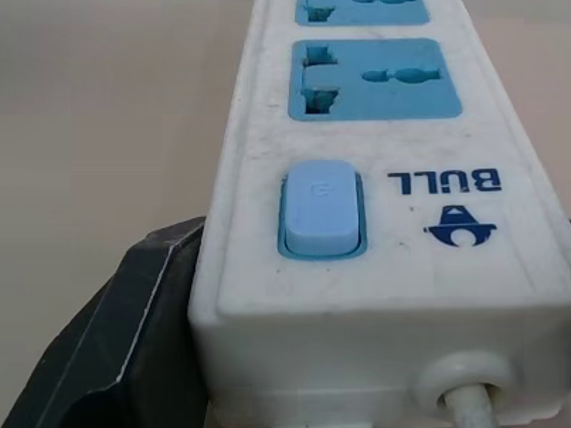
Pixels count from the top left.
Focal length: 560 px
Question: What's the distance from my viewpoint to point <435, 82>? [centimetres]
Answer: 10.7

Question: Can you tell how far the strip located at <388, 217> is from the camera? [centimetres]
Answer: 8.0

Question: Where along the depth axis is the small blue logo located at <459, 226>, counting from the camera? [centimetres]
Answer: 7.8

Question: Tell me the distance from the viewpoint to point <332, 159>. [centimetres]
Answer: 9.1

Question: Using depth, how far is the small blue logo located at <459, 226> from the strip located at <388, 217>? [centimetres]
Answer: 1.0

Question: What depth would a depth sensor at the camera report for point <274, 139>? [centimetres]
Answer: 9.7

